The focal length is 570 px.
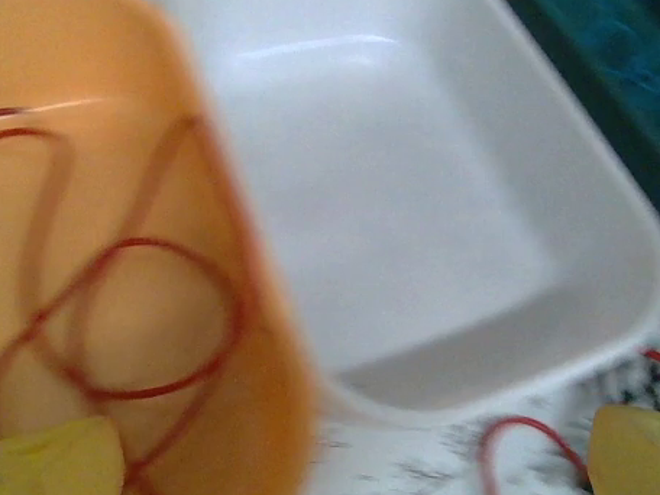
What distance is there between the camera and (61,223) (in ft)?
0.840

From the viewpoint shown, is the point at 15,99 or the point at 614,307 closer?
the point at 614,307

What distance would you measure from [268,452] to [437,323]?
0.098 m

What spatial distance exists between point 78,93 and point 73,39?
3.0 cm

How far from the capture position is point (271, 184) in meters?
0.284

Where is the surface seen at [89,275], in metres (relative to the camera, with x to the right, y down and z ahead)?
(-0.104, 0.012, 0.246)

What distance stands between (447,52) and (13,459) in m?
0.302

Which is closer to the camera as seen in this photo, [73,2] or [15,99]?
[73,2]

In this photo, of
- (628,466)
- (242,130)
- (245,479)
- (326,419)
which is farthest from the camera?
(242,130)

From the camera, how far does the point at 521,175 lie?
0.288 meters

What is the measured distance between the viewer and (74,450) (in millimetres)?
83

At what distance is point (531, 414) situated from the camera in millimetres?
248

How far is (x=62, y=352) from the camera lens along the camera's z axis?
22.9 centimetres

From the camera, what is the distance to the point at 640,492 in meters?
0.078

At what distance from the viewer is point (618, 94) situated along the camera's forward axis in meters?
0.261

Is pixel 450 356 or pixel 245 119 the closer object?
pixel 450 356

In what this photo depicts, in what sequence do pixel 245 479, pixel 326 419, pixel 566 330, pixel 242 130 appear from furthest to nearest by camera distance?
pixel 242 130 → pixel 566 330 → pixel 326 419 → pixel 245 479

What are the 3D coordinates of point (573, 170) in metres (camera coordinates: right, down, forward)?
(0.113, -0.036, 0.256)

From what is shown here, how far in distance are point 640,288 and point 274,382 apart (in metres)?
0.149

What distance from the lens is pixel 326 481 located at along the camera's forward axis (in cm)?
22.4

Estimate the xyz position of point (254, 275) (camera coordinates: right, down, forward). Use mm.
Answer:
(-25, 9, 191)

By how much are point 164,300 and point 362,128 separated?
14.2 cm

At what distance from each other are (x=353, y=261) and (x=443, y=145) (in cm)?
9.2
